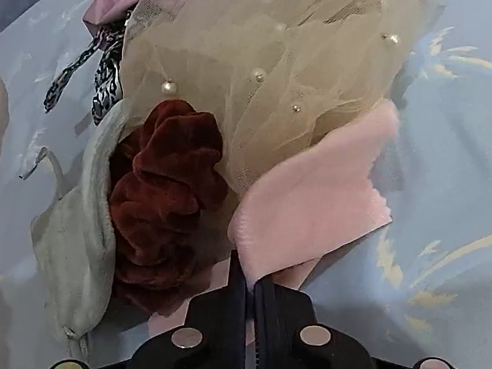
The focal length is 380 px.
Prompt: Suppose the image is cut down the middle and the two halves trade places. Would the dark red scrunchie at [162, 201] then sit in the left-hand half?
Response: no

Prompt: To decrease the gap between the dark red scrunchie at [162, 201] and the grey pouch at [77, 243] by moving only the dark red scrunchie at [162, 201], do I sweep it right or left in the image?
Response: left

